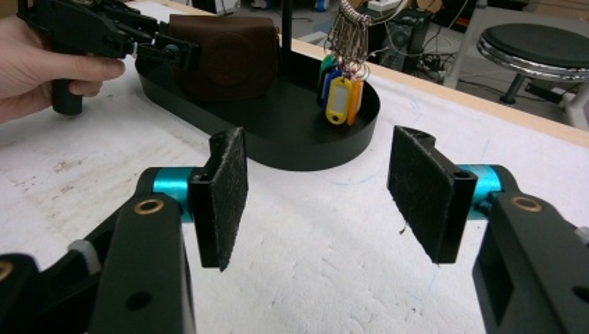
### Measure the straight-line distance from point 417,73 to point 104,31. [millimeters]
1895 millimeters

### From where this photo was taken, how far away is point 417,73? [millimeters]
1837 millimeters

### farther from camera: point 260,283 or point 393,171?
point 260,283

